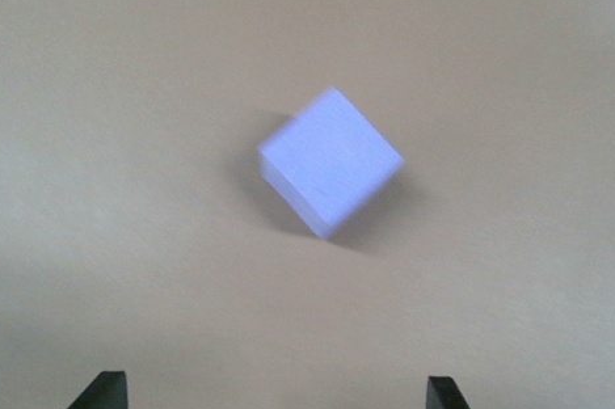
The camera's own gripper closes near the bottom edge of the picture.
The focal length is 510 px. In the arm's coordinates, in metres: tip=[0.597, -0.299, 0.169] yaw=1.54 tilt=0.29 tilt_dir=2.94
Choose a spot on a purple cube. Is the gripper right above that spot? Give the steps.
Purple cube: at (327, 160)
Spot straight below the gripper: (282, 355)
Error right in the picture ≈ 0.028 m
Error up in the picture ≈ 0.114 m
Picture right, in the arm's axes = (cos(yaw), sin(yaw)) = (cos(1.54), sin(1.54)) = (0.031, 1.000)
Picture up, in the arm's axes = (-sin(yaw), cos(yaw)) = (-1.000, 0.031)
Move = error right × picture right + error up × picture up = 0.028 × (0.031, 1.000) + 0.114 × (-1.000, 0.031) = (-0.113, 0.032) m
Target = tip + move = (0.597, -0.299) + (-0.113, 0.032) = (0.484, -0.267) m
Length of the move = √((-0.113)² + 0.032²) = 0.117 m
Lined up (within 0.02 m)? 0.117 ≥ 0.02, so no
